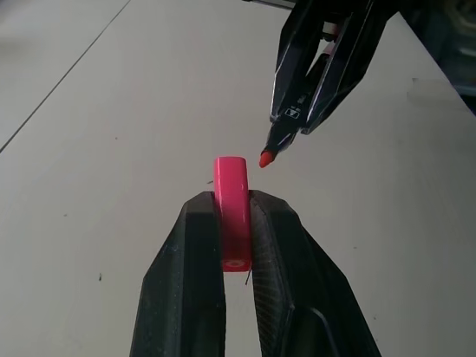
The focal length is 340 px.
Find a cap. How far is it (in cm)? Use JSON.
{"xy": [232, 211], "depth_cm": 9.1}
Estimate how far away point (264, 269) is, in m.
0.073
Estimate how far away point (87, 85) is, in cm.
30.3
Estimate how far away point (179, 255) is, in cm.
6.8
